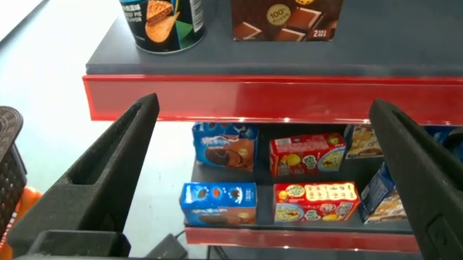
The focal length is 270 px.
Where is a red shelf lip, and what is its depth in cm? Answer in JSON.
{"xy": [462, 101], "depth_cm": 21.1}
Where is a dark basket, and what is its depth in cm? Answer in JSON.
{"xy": [2, 179], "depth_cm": 25.4}
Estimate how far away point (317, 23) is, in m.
0.218
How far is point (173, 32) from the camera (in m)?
0.215
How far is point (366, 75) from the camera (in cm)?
20.9
